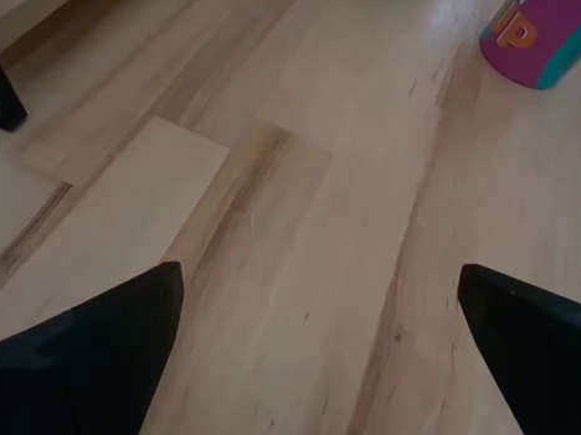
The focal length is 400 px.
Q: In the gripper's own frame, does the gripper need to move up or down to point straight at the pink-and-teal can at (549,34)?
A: up
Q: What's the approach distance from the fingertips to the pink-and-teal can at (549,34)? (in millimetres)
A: 163mm
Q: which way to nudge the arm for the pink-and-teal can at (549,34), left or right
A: right
